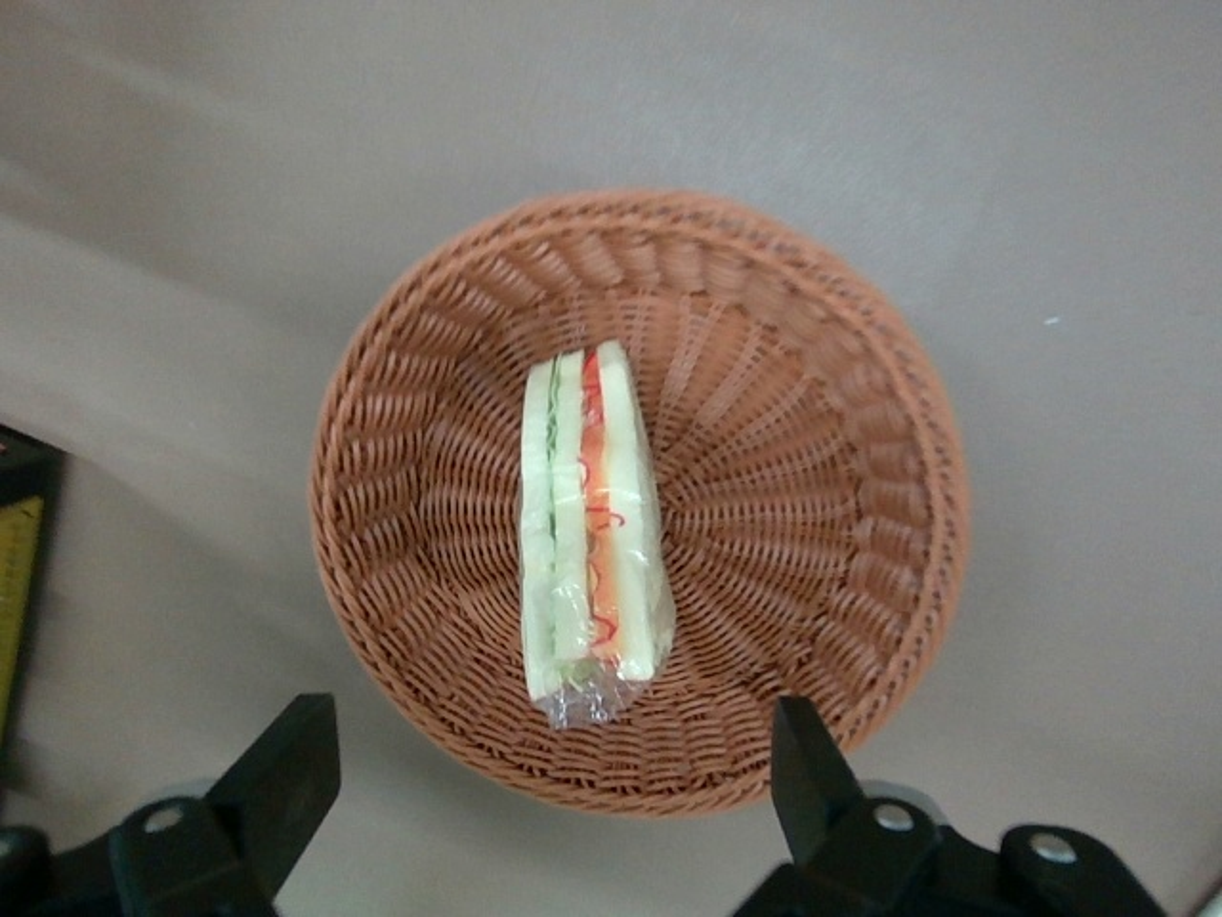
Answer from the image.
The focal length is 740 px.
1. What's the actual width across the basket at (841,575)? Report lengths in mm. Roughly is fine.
289
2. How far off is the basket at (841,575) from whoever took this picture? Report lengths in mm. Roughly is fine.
364
